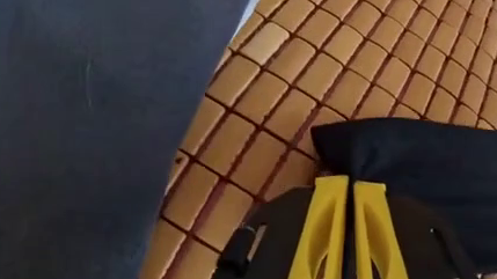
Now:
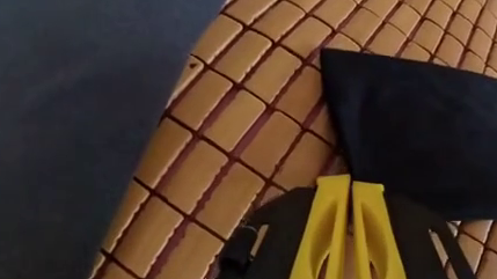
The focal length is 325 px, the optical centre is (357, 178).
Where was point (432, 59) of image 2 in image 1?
[423, 119]
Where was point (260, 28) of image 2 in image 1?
[242, 110]
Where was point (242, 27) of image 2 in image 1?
[225, 110]
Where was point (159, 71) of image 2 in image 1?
[144, 190]
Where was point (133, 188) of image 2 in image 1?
out of view
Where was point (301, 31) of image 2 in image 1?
[286, 107]
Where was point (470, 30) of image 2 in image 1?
[464, 78]
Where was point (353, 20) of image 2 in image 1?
[339, 88]
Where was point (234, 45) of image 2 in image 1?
[217, 134]
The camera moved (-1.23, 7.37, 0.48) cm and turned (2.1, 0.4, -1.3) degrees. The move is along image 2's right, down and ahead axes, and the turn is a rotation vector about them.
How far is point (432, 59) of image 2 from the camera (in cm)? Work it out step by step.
Match in image 1: (423, 119)
Lens distortion: too large to triangulate
Depth by eye ≈ 29.5 cm
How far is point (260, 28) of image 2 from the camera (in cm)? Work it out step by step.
Match in image 1: (242, 110)
Lens distortion: too large to triangulate
Depth by eye ≈ 23.7 cm
